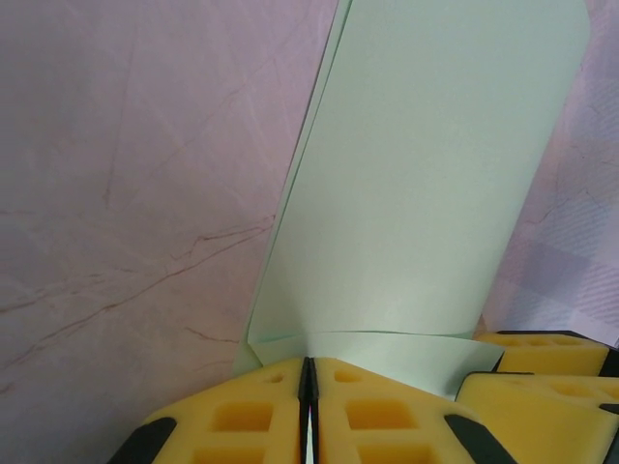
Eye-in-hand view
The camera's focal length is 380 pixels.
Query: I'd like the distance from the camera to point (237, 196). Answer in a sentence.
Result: That's 66 mm.
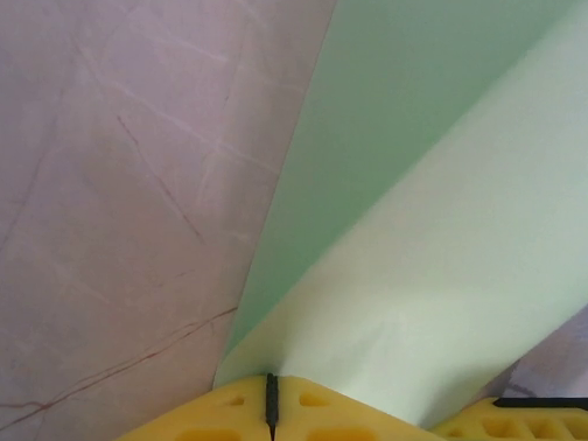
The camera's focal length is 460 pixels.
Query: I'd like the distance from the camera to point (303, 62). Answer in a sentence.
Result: That's 71 mm.
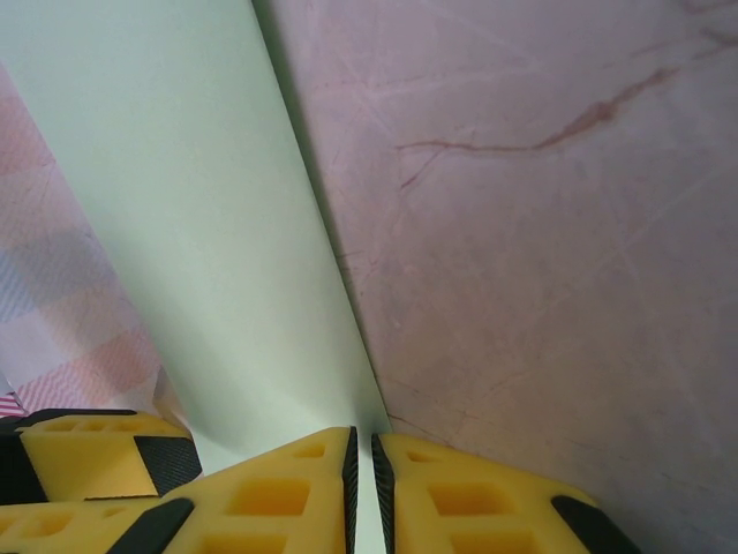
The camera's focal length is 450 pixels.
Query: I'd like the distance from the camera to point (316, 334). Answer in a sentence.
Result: That's 86 mm.
